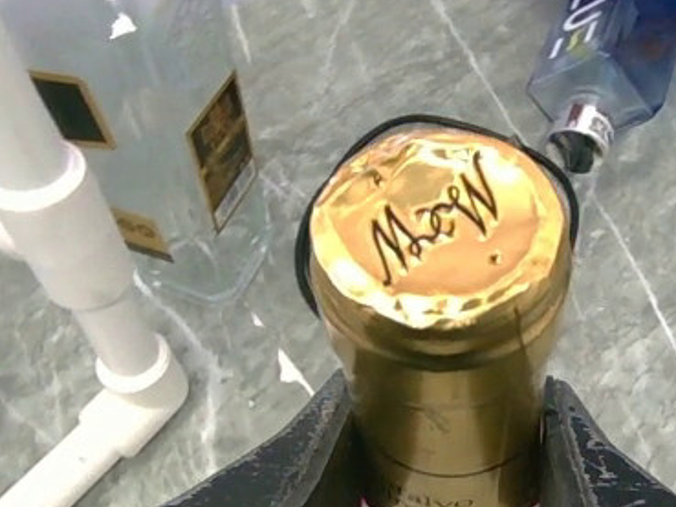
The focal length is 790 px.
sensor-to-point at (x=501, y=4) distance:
60.8cm.
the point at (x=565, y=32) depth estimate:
46.4cm.
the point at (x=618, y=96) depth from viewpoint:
42.3cm.
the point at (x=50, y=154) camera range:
28.4cm.
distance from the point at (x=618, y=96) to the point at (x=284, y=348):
23.1cm.
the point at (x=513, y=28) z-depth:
59.2cm.
